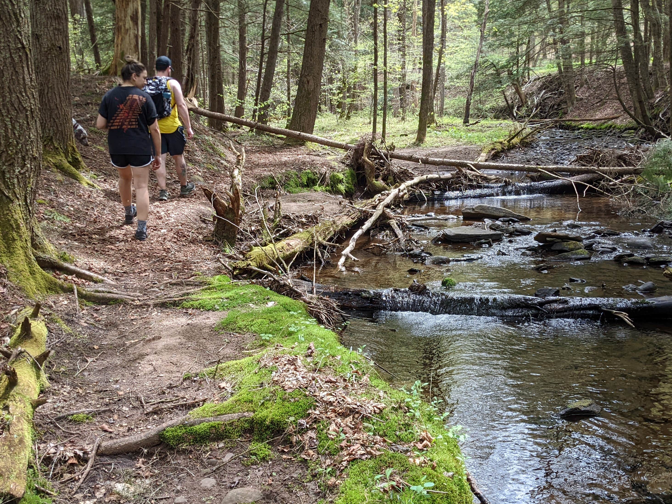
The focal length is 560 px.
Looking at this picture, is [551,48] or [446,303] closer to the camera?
[446,303]

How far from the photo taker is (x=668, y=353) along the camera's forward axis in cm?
636

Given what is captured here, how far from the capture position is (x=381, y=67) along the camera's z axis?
22.3 m

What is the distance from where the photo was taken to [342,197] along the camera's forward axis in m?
13.6

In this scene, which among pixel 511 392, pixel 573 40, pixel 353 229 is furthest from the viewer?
pixel 573 40

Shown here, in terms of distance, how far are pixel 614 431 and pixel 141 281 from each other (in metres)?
5.39

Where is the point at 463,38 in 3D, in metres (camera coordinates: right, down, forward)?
(8.66, -14.44, 38.13)

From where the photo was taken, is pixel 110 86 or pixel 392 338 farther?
pixel 110 86

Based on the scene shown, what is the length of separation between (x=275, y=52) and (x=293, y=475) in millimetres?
17223

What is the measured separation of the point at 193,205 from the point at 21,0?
4.92 metres

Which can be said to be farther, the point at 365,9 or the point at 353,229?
the point at 365,9

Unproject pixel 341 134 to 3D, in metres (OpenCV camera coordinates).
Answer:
(0.27, -5.48, 26.29)

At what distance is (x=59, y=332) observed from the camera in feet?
16.7

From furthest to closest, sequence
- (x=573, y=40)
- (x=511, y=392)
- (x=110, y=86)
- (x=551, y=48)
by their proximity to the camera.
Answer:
(x=551, y=48) → (x=573, y=40) → (x=110, y=86) → (x=511, y=392)

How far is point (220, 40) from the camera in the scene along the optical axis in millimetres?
26763

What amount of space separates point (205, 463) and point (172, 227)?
579 centimetres

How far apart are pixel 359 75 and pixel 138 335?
94.4 feet

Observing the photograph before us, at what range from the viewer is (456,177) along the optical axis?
53.5 ft

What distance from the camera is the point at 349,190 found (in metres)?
14.6

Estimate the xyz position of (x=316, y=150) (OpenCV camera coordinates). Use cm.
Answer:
(-59, -305, 1705)

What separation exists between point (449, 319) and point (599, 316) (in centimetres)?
201

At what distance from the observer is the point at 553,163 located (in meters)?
18.9

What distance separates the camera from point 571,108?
2882 centimetres
